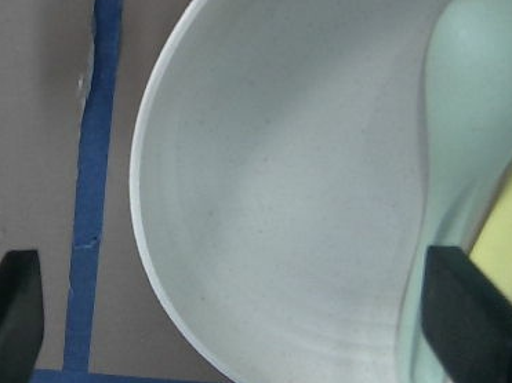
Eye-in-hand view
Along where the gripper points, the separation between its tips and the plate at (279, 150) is 6.6 centimetres.
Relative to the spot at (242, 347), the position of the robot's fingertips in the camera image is higher.
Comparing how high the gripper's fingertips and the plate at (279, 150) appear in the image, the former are lower.
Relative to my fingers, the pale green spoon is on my right.
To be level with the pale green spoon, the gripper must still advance 4.9 centimetres.
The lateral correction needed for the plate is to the right.
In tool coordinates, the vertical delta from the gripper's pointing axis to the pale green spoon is 4.6 centimetres up.
